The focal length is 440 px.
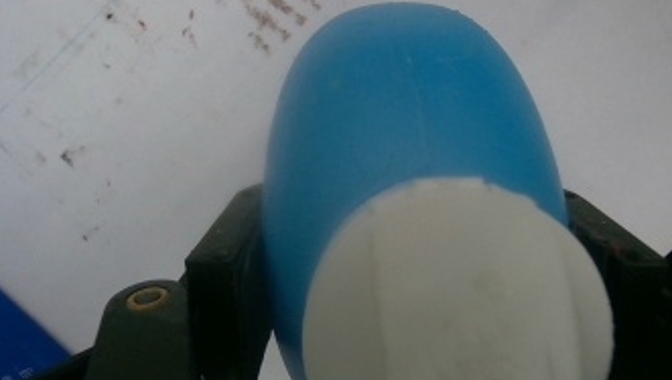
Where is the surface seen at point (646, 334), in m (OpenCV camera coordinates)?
(0.052, 0.024, 0.071)

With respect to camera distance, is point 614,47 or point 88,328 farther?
point 88,328

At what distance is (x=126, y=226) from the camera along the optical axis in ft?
0.787

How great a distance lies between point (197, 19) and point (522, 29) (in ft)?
0.554

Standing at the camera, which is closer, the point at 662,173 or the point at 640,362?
the point at 640,362

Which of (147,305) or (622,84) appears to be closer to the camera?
(147,305)

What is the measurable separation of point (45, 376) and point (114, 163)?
19.2cm

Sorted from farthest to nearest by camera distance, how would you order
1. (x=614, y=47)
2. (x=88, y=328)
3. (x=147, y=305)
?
(x=88, y=328) → (x=614, y=47) → (x=147, y=305)

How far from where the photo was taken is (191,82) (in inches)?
9.14

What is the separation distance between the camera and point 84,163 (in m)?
0.237

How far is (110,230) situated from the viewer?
0.240 m

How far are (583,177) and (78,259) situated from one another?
0.900ft

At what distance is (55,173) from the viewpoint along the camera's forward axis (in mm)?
238

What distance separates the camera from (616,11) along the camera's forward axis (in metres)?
0.220

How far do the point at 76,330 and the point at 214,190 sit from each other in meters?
0.108

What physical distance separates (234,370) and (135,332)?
2.0cm

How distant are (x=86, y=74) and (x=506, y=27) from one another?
220 millimetres

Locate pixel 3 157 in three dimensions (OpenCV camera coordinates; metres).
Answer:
(-0.174, -0.017, 0.238)

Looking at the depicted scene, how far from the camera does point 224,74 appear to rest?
0.231 m

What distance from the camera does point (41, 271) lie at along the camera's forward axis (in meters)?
0.243

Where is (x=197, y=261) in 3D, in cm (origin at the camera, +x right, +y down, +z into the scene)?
(-2.2, 1.2, 7.3)

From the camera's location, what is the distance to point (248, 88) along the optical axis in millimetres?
232

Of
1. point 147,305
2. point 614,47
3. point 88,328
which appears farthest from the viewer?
point 88,328
